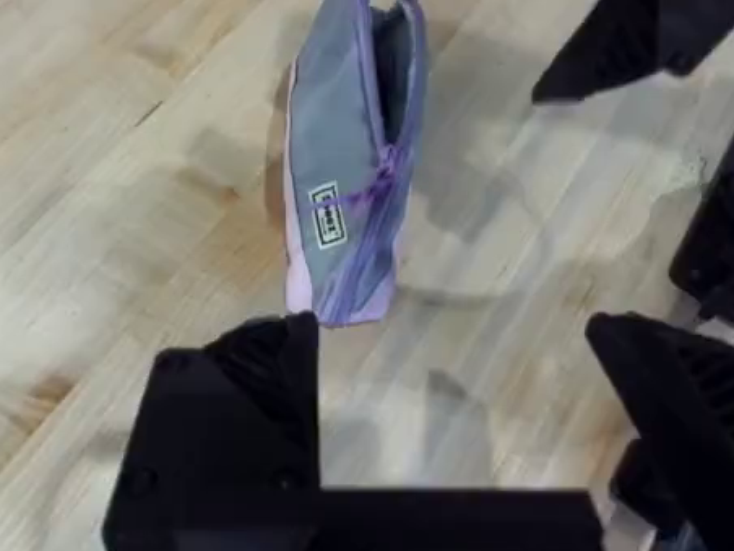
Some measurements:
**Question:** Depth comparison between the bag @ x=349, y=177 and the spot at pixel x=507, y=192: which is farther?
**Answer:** the spot at pixel x=507, y=192

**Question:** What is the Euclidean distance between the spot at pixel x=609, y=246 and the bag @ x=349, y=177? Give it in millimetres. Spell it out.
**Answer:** two hundred thirty-one millimetres

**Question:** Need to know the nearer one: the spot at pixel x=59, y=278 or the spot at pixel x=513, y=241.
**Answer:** the spot at pixel x=59, y=278

